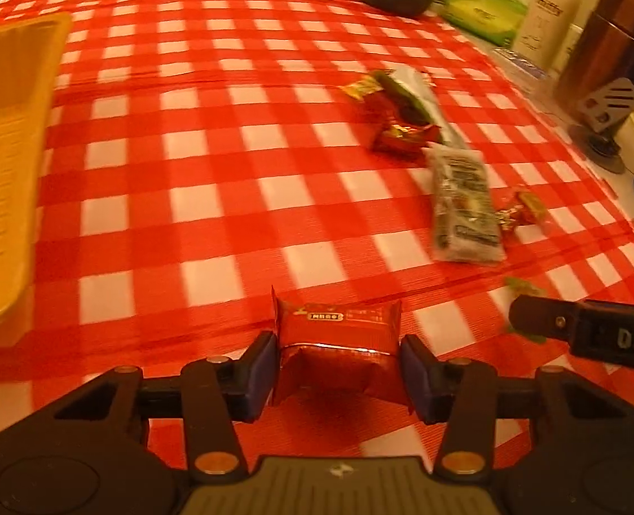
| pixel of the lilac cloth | no lilac cloth in view |
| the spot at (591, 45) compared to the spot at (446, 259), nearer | the spot at (446, 259) |
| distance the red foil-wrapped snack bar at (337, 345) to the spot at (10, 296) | 11.3 cm |
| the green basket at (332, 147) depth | no green basket in view |
